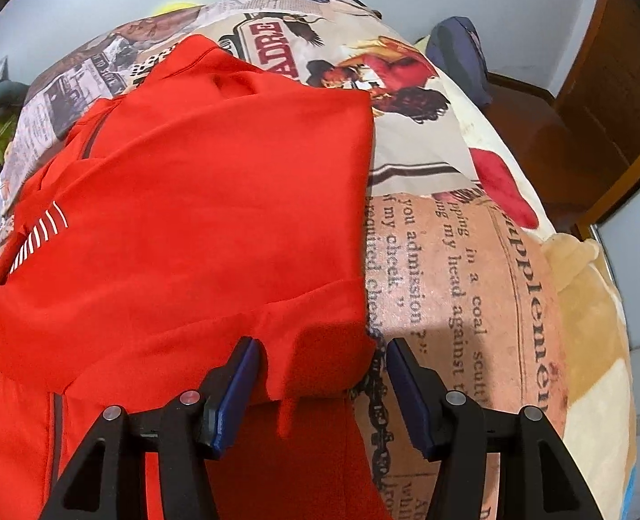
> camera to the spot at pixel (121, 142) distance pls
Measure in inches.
6.3
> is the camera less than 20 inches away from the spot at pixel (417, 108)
yes
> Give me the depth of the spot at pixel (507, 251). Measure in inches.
5.3
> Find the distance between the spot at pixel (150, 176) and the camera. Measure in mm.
142
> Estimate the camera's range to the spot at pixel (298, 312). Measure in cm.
11.2
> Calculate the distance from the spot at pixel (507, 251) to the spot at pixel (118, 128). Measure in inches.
11.7
